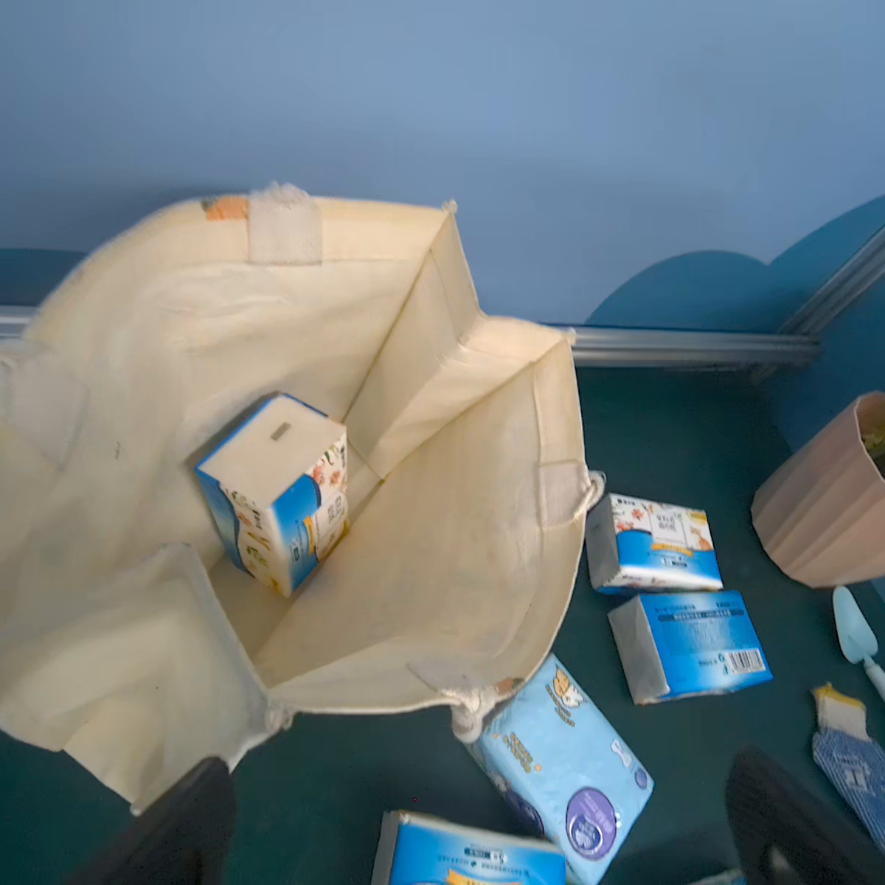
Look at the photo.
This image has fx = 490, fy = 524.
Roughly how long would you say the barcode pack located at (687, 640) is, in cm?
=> about 14.2 centimeters
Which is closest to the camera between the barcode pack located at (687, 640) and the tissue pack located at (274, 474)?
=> the tissue pack
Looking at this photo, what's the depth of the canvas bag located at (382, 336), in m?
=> about 0.342 meters
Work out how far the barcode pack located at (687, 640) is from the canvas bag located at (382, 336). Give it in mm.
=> about 386 millimeters
